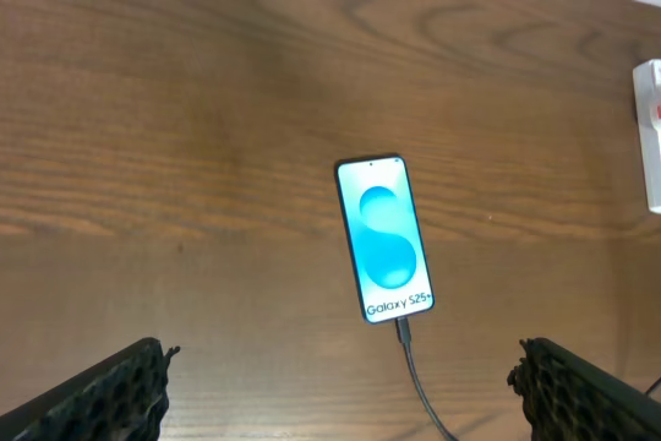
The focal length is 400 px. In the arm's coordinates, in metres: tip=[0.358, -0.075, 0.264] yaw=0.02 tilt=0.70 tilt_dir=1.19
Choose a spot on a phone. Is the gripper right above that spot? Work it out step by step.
Phone: pixel (371, 178)
Where the gripper would land: (242, 310)
Gap right in the image ≈ 0.117 m
Gap up in the image ≈ 0.129 m
Image right, in the arm's axes = (cos(yaw), sin(yaw)) = (cos(0.02), sin(0.02)) = (1.000, 0.020)
Image up, in the arm's axes = (-sin(yaw), cos(yaw)) = (-0.020, 1.000)
Move = gap right × image right + gap up × image up = 0.117 × (1.000, 0.020) + 0.129 × (-0.020, 1.000) = (0.114, 0.131) m
Goal = tip + move = (0.358, -0.075) + (0.114, 0.131) = (0.472, 0.056) m
Distance to move = √(0.114² + 0.131²) = 0.174 m
Lined up (within 0.02 m)? 0.174 ≥ 0.02, so no
